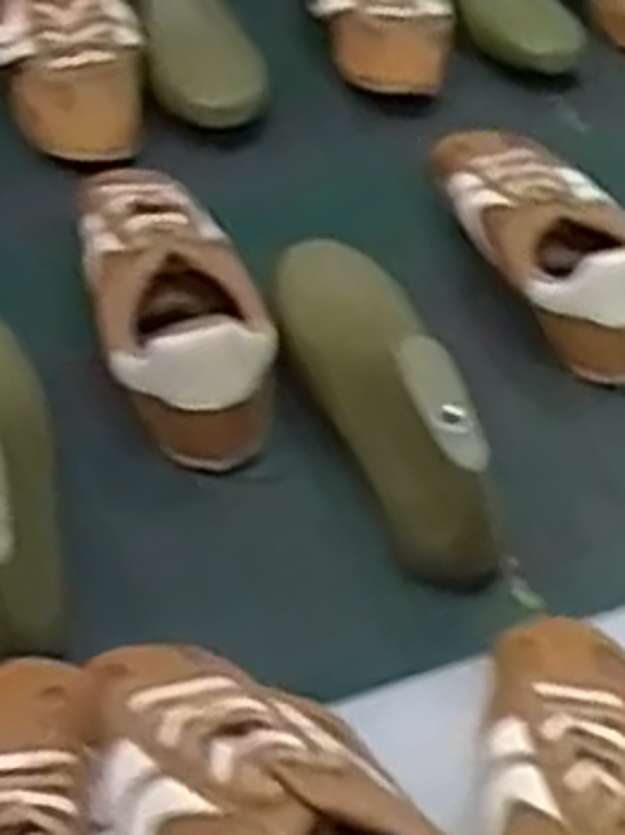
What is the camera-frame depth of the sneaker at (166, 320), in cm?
93.5
